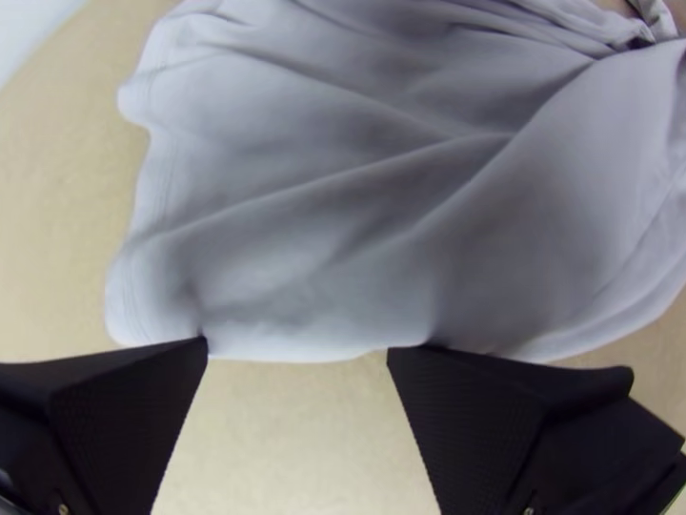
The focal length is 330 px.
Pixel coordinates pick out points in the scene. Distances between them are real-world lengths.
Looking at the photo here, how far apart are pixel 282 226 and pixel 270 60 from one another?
77 mm

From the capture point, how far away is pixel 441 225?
10.9 cm

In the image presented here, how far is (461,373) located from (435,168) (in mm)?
72

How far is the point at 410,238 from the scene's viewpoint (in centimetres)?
11.0

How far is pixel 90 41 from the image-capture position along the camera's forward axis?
0.150m

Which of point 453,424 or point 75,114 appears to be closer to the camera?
point 453,424

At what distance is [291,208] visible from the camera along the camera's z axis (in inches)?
4.50

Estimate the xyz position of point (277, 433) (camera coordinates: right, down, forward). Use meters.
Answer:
(-0.025, 0.073, 0.121)

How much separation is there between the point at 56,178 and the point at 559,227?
0.262 metres

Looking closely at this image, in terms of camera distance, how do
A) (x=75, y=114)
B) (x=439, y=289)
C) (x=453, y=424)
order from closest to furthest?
(x=453, y=424)
(x=439, y=289)
(x=75, y=114)

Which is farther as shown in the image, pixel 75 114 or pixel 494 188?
pixel 75 114

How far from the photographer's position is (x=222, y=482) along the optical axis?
120 millimetres

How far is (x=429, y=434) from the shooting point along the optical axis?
83 millimetres

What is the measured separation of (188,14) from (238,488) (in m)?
0.246

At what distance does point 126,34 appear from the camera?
14.7cm

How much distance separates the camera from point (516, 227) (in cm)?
11.0

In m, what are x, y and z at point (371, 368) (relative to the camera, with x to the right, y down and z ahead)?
(0.012, 0.042, 0.122)

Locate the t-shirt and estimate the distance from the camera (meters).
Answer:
(395, 191), 0.113 meters
